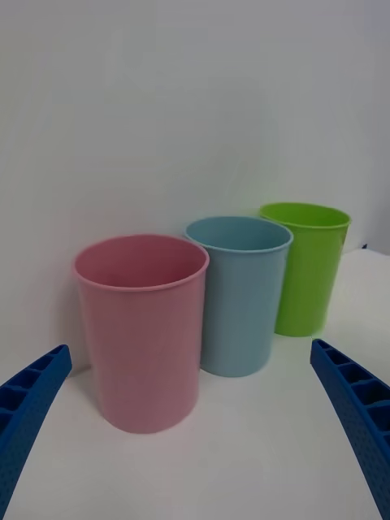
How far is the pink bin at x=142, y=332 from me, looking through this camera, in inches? I'd estimate 13.7 in.
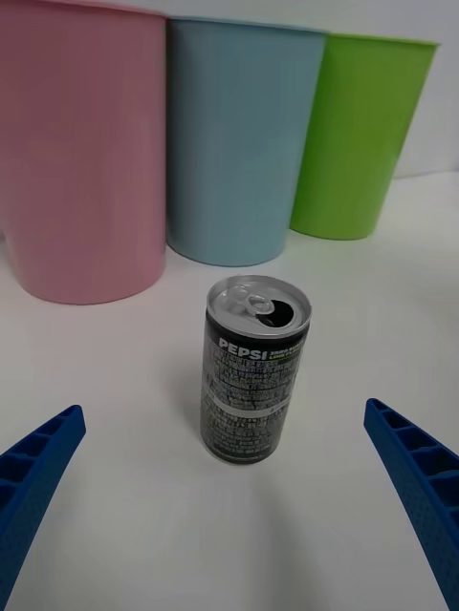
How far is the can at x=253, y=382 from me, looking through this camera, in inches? I'd estimate 7.2 in.
